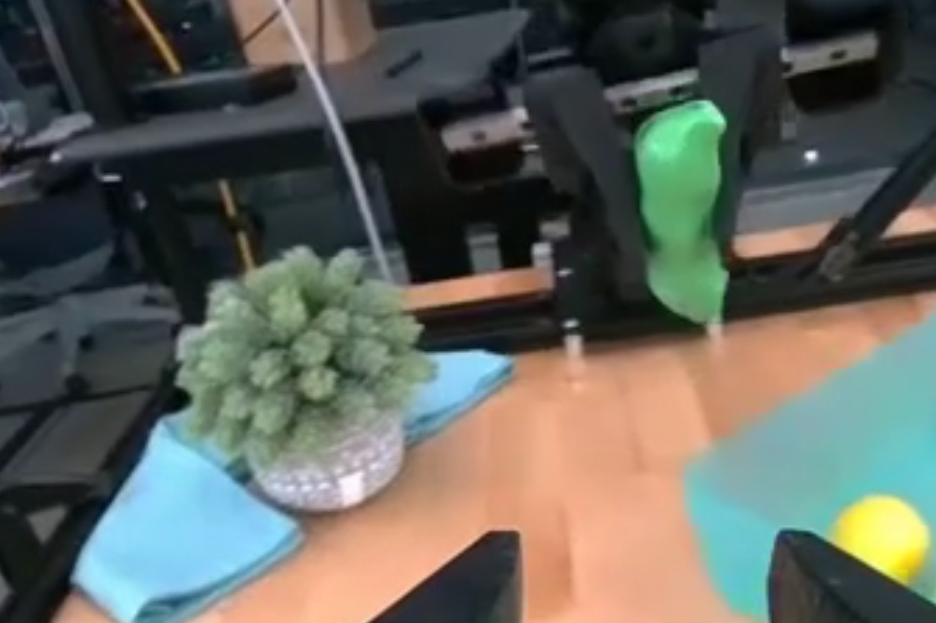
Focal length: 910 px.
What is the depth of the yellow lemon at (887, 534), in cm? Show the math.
Actual size ≈ 3.8 cm
Edge pixels: (848, 509), (924, 557)
Size in pixels = sqrt((924 - 848)^2 + (557 - 509)^2) = 90 px
Depth = focal length * actual size / size in pixels = 910 * 3.8 / 90 = 38.4 cm
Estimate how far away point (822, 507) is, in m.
0.488
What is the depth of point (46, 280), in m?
2.859
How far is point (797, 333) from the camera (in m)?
0.667
